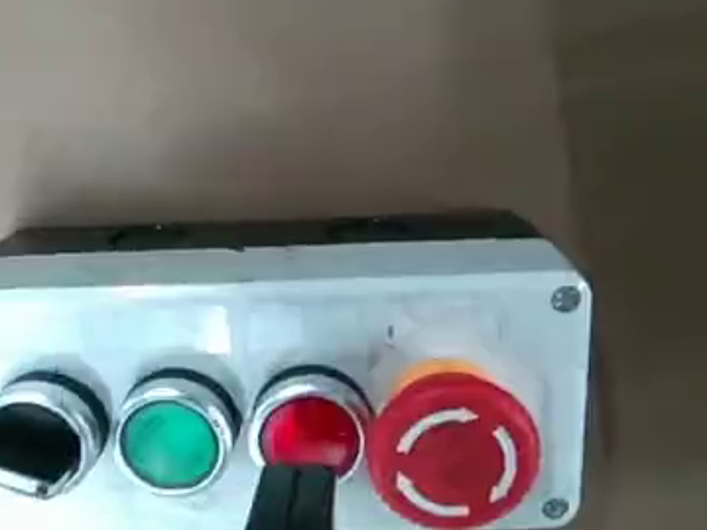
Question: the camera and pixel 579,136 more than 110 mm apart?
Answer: yes

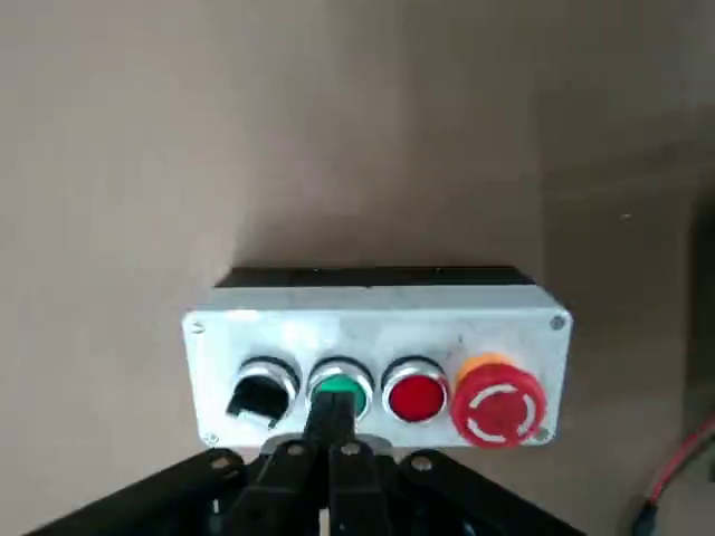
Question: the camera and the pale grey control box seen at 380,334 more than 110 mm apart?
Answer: yes

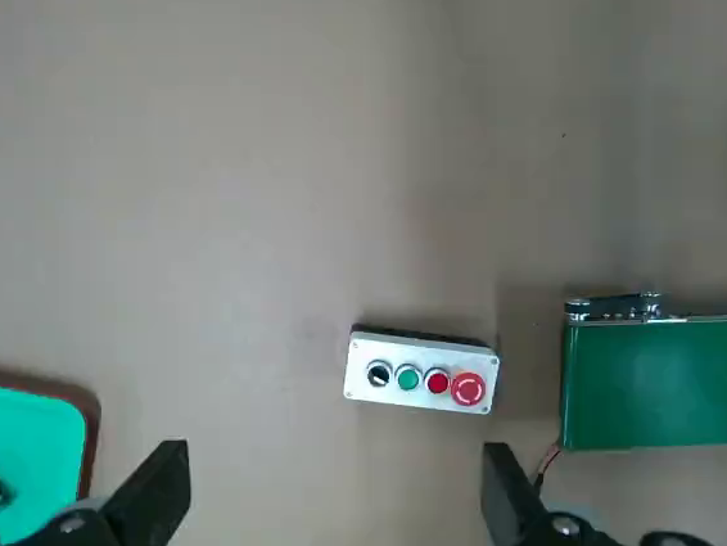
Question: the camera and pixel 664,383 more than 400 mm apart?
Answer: yes

